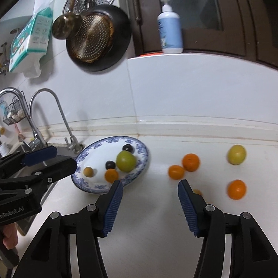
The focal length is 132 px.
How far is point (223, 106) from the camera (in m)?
0.331
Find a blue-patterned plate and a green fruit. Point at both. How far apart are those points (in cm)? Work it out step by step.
Blue-patterned plate: at (139, 145), depth ≈ 37.1 cm
Green fruit: at (126, 161), depth ≈ 28.4 cm
Offset in the image plane ≈ 4.1 cm
Depth offset = 37.1 - 28.4 = 8.7 cm
Straight-line distance = √(offset in the image plane² + depth offset²) = √(4.1² + 8.7²) = 9.6 cm
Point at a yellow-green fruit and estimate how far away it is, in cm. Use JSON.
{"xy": [237, 154], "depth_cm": 26.0}
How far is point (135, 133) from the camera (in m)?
0.438
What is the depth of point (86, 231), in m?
0.054
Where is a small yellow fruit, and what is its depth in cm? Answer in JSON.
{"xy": [89, 171], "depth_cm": 29.3}
